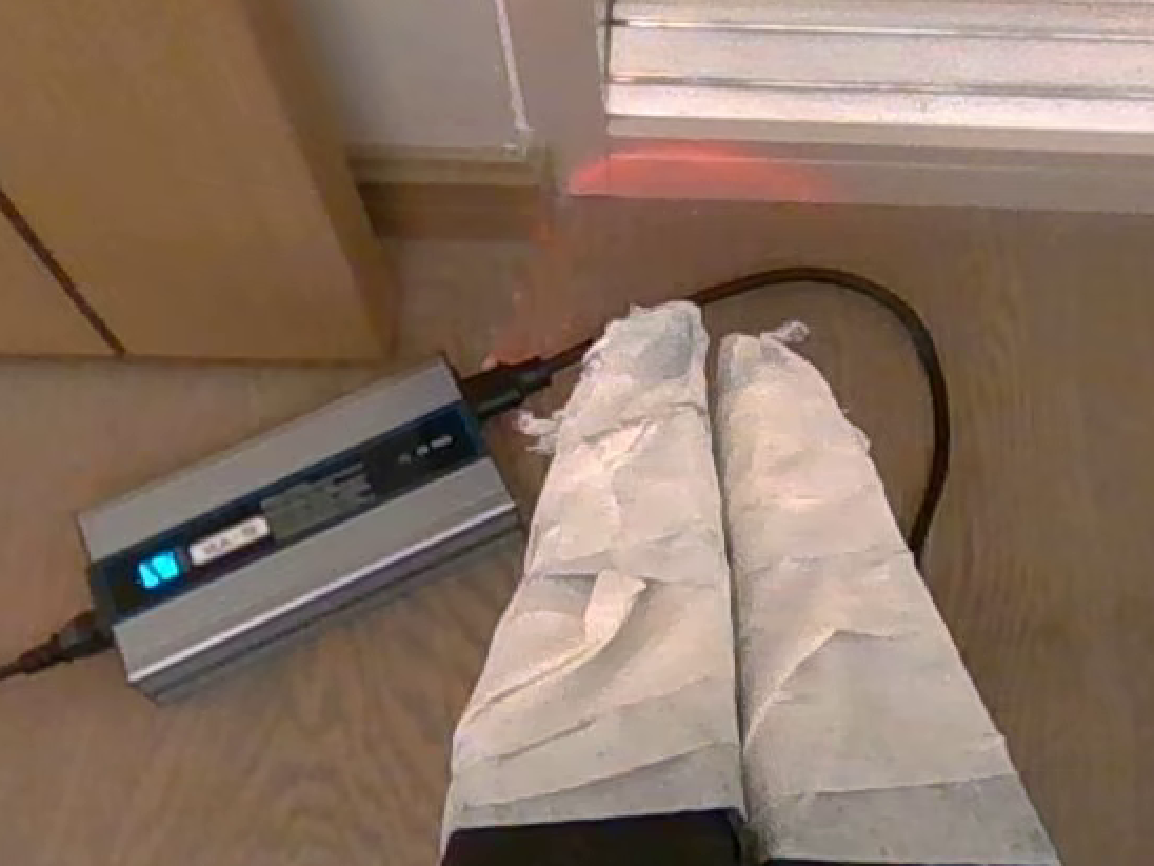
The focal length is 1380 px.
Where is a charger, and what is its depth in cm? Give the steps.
Location: (297, 529)
Edge pixels: (96, 616), (484, 440)
Span in pixels = sqrt((484 - 96)^2 + (616 - 440)^2) = 426 px
Actual span ≈ 22.8 cm
Depth = focal length * actual span / span in pixels = 1380 * 22.8 / 426 = 73.9 cm
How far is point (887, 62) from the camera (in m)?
0.83
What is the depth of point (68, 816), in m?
0.75
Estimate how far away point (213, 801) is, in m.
0.75
